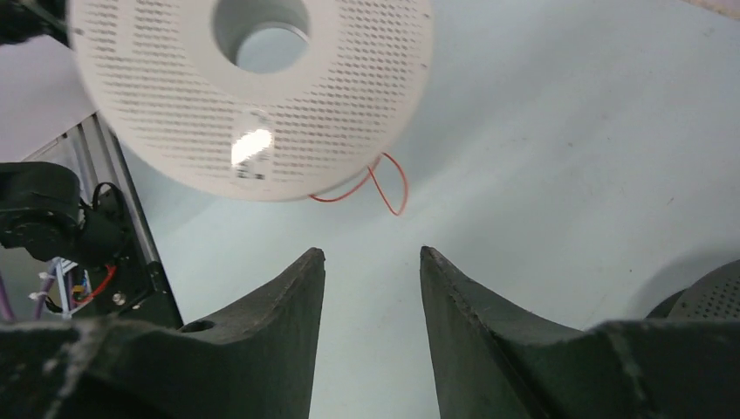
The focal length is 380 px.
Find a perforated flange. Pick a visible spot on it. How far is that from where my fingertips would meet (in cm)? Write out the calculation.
Where the fingertips would meet: pixel (371, 254), depth ≈ 14.9 cm
Perforated flange: pixel (260, 137), depth ≈ 20.6 cm
Ahead = object depth - fingertip depth = 20.6 - 14.9 = 5.7 cm
Right of the fingertips ≈ -6.1 cm
Down from the fingertips ≈ -5.8 cm
Distance = √(ahead² + right² + down²) = √(5.7² + (-6.1)² + (-5.8)²) = 10.2 cm
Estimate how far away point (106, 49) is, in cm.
19.5
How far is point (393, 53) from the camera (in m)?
0.215
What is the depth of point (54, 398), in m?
0.030
